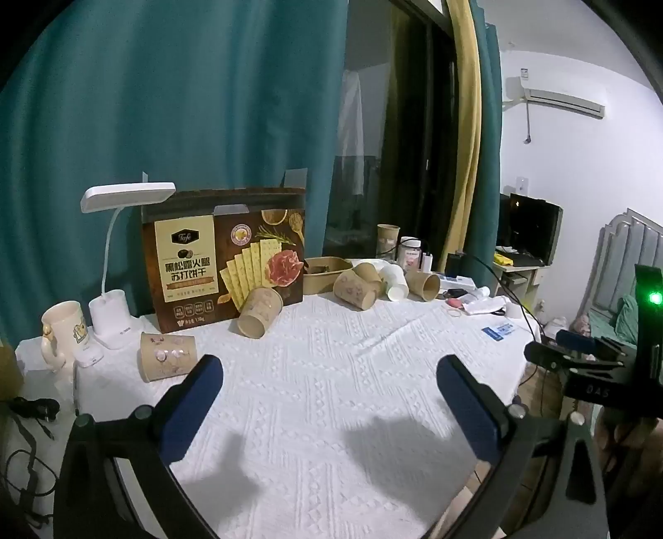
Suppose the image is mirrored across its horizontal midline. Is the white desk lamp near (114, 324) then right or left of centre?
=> Left
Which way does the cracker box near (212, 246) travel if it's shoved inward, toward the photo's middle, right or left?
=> Right
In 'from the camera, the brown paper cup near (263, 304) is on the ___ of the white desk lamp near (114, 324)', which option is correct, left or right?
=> Right
